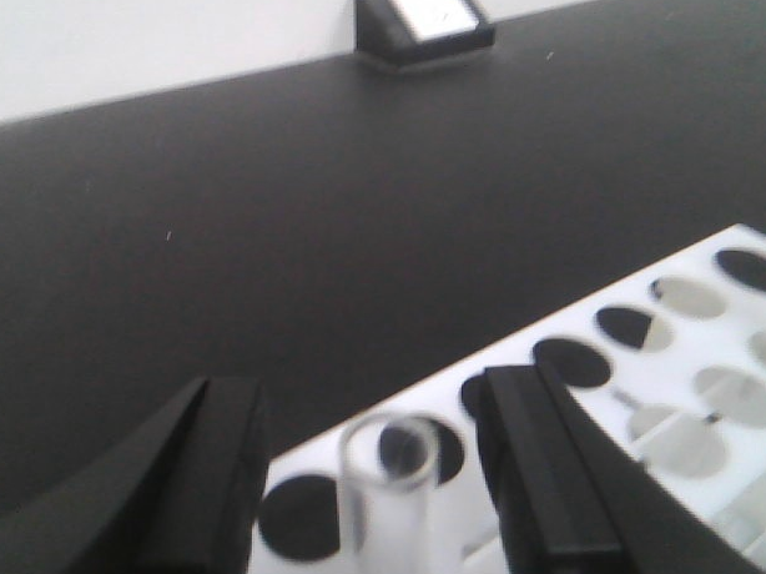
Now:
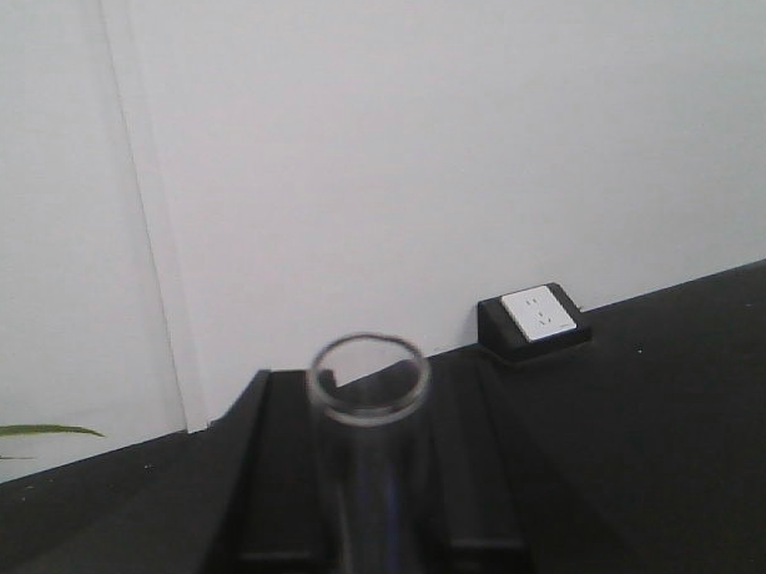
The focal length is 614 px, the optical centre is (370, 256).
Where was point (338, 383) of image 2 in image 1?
on the gripper
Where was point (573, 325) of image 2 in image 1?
[474, 23]
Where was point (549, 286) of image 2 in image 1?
out of view
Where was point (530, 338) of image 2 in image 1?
[420, 38]
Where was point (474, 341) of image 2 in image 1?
[351, 46]
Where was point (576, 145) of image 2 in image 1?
out of view
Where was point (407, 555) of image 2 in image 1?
moved
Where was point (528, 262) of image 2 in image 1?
out of view
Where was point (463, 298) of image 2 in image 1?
out of view
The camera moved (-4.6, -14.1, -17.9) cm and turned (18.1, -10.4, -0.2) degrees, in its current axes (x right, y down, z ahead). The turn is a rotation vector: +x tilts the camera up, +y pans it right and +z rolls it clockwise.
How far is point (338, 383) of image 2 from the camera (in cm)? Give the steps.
Same point in image 1: it moves with the camera, so can't triangulate
Estimated depth ≈ 10.0 cm
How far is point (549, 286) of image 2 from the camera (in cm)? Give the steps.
Same point in image 1: out of view, so can't triangulate
Estimated depth ≈ 97.8 cm
